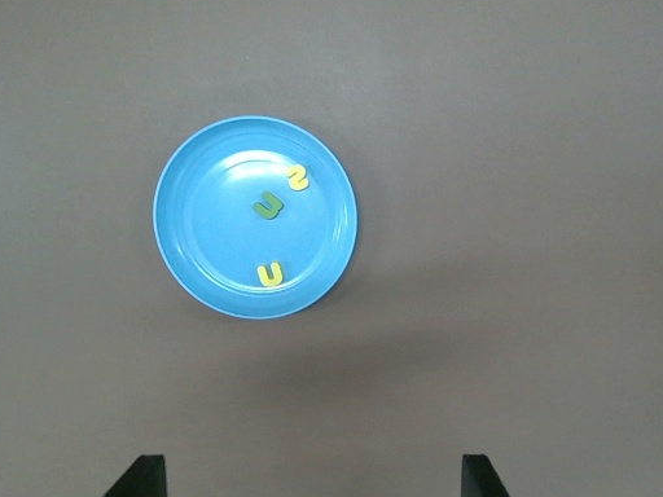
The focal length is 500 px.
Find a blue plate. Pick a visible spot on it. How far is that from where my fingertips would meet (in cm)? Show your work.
Where the fingertips would meet: pixel (315, 465), depth ~ 16.4 cm
Blue plate: pixel (255, 211), depth ~ 50.4 cm
Forward = object depth - fingertip depth = 50.4 - 16.4 = 34.0 cm
Right of the fingertips ~ -8.1 cm
Down from the fingertips ~ -12.7 cm
Total distance = sqrt(forward**2 + right**2 + down**2) = sqrt(34.0**2 + (-8.1)**2 + (-12.7)**2) = 37.2 cm
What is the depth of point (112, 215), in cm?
50.7
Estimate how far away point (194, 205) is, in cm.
49.8
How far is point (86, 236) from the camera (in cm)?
51.0
